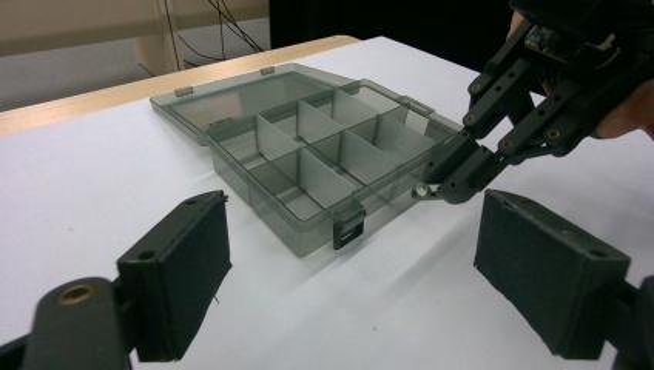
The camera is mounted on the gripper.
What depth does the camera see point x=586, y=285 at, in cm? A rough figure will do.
Around 6 centimetres.
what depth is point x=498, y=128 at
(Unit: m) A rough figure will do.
Approximately 0.40 metres.
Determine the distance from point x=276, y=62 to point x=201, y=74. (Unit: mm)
Around 126 millimetres, point to point.
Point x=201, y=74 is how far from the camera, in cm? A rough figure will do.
About 50 centimetres from the camera.
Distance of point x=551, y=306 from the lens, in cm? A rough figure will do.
Close to 7 centimetres.
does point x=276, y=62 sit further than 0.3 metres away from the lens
yes
